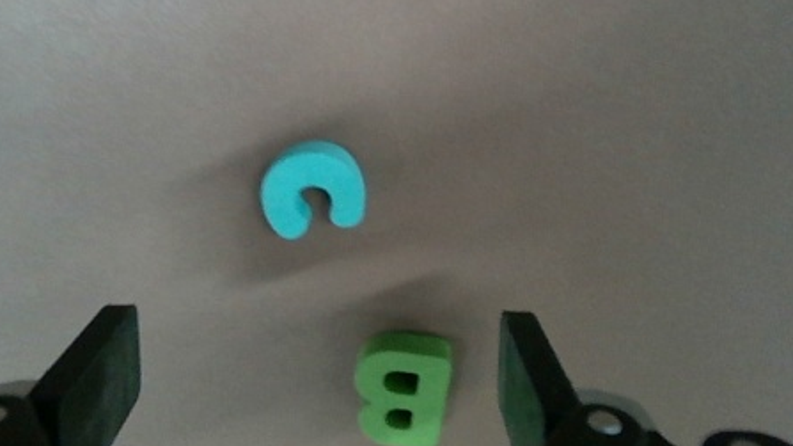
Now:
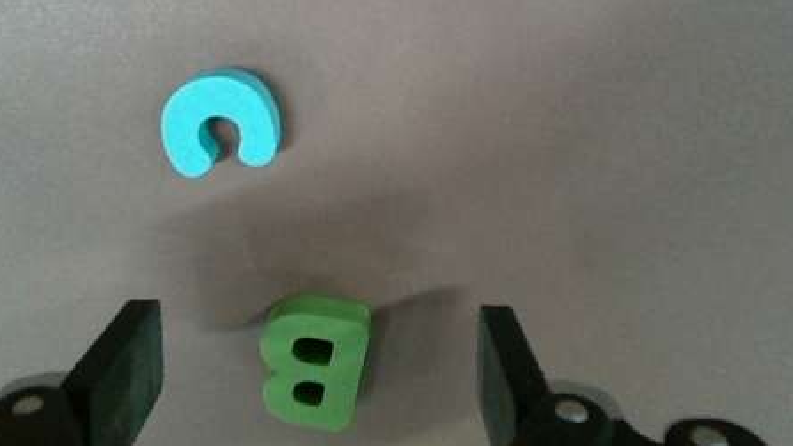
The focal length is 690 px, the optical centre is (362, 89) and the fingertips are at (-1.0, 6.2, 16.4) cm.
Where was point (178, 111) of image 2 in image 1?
[276, 182]
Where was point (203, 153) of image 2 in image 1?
[299, 217]
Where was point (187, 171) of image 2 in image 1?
[285, 233]
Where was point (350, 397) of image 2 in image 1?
[436, 421]
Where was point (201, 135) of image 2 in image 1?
[297, 202]
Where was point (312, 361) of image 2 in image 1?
[401, 391]
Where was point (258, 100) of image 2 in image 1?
[347, 173]
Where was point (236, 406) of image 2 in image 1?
[334, 430]
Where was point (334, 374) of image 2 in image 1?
[421, 401]
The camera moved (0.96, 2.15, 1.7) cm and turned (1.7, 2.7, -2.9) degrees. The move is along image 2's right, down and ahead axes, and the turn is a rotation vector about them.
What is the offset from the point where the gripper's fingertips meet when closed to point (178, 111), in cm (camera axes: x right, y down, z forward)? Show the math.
Match in image 1: (276, 182)
Lens distortion: small
Without the rotation = (276, 182) rotated by (-1.7, -2.7, 2.9) degrees = (237, 198)
Disparity in y = 198 − 111 = 87 px
Pixels from centre = 198 − 89 = 109 px
Depth = (focal length × move down − pixels from centre × move ahead) / disparity = (690 × 2.15 − 109 × 1.7) / 87 = (1483.5 − 185.3) / 87 = 1298.2 / 87 = 14.9 cm
Right of the camera = (x − centre x) × depth / focal length = (178 − 362) × 14.9 / 690 = -4.0 cm
Down from the camera = (y − centre y) × depth / focal length = (111 − 89) × 14.9 / 690 = 0.5 cm
Offset = (right, down, depth) − fingertips = (-4.0, 0.5, 14.9) − (-1.0, 6.2, 16.4) = (-3.0, -5.7, -1.5) cm
If I closed now, would that point be between the fingertips? no
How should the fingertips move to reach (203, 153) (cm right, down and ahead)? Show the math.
Match in image 1: (299, 217)
Lens distortion: small
Without the rotation = (299, 217) rotated by (-1.7, -2.7, 2.9) degrees = (259, 235)
Disparity in y = 235 − 153 = 82 px
Pixels from centre = 235 − 89 = 146 px
Depth = (focal length × move down − pixels from centre × move ahead) / disparity = (690 × 2.15 − 146 × 1.7) / 82 = (1483.5 − 248.2) / 82 = 1235.3 / 82 = 15.1 cm
Right of the camera = (x − centre x) × depth / focal length = (203 − 362) × 15.1 / 690 = -3.5 cm
Down from the camera = (y − centre y) × depth / focal length = (153 − 89) × 15.1 / 690 = 1.4 cm
Offset = (right, down, depth) − fingertips = (-3.5, 1.4, 15.1) − (-1.0, 6.2, 16.4) = (-2.5, -4.8, -1.3) cm
If I closed now, would that point be between the fingertips? no
